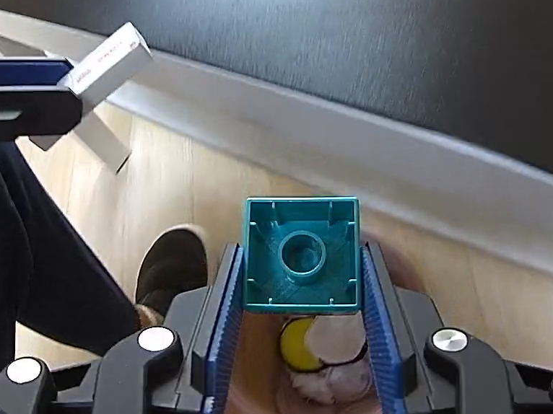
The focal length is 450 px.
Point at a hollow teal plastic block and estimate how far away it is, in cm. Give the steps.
Pixel: (300, 245)
Opposite edges: (301, 198), (302, 313)
Apparent span = sqrt((302 - 301)**2 + (313 - 198)**2) = 115 px
True span ~ 3.1 cm
Depth = focal length * true span / apparent span = 450 * 3.1 / 115 = 12.1 cm
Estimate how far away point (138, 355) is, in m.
0.071
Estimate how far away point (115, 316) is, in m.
0.404
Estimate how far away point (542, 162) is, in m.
0.168
